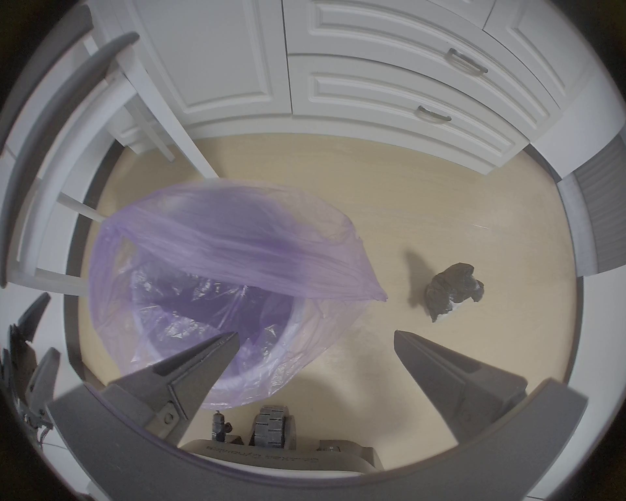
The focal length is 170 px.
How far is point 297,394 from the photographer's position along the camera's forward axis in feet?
1.068

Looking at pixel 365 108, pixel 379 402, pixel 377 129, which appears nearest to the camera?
pixel 379 402

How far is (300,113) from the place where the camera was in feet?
1.336

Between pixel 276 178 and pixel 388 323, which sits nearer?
pixel 388 323

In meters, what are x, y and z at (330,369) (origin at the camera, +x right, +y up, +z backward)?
(0.041, -0.272, -0.342)

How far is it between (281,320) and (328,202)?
1.164 ft

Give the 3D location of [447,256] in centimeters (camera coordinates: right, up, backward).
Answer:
(38.6, -1.4, -40.4)

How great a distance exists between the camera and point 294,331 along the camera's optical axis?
14.0 centimetres

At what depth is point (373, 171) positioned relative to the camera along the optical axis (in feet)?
1.507

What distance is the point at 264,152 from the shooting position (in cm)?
47.5

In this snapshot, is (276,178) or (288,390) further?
(276,178)

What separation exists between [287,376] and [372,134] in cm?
62.9

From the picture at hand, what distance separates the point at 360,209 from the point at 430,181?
0.279 metres

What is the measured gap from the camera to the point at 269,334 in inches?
5.54

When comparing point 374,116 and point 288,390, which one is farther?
point 374,116

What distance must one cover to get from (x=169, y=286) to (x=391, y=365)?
1.566ft

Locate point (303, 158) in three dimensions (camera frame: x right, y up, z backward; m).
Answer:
(-0.029, 0.278, -0.468)

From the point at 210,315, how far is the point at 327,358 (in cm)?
28.1

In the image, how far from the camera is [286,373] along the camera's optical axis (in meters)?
0.148

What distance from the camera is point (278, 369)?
0.453 ft

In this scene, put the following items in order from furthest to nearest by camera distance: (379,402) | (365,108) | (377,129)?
1. (377,129)
2. (365,108)
3. (379,402)

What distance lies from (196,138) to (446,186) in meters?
0.918

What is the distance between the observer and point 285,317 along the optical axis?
0.484 feet
